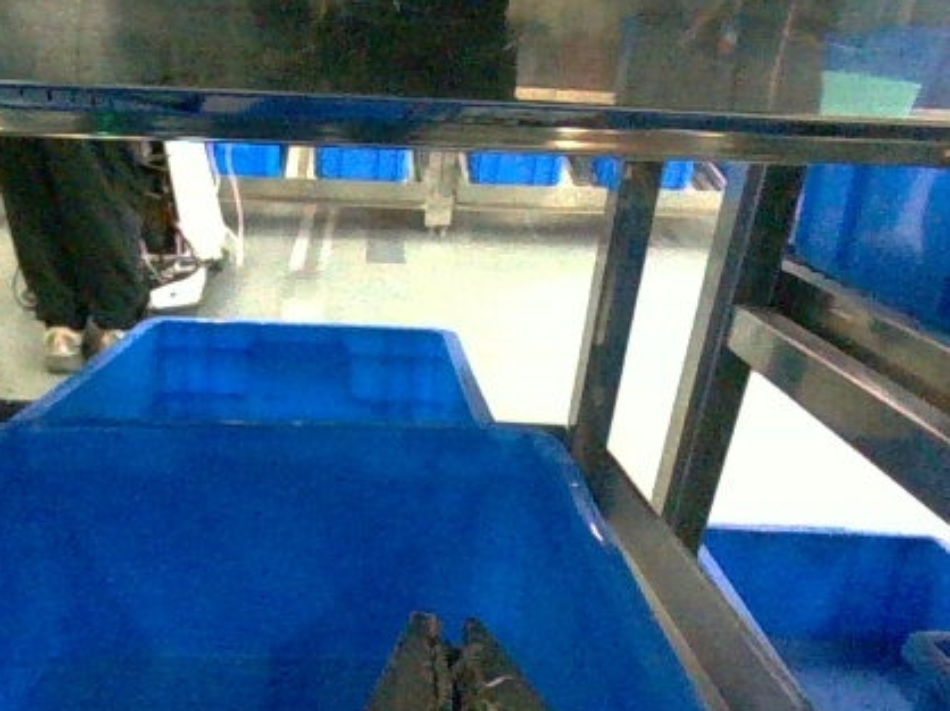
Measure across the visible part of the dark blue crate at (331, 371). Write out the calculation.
Real size ≈ 33.8 cm
Opposite edges: (90, 368), (472, 373)
Apparent size = √((472 − 90)² + (373 − 368)²) = 382 px
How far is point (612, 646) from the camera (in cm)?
36.9
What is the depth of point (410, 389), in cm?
101.3
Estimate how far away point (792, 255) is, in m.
0.841
